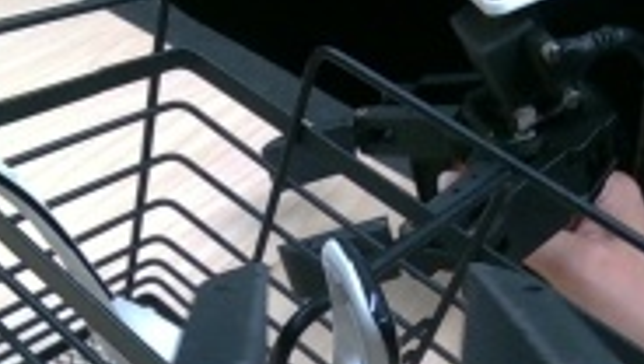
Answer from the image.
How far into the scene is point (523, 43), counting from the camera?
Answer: 27.1cm
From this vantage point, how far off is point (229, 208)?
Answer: 36.9cm
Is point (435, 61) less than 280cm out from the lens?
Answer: Yes
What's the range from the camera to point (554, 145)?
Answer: 27.4cm
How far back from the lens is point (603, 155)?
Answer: 28.2cm
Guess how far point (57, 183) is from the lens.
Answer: 35.4cm
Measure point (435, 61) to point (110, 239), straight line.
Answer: 105.5cm
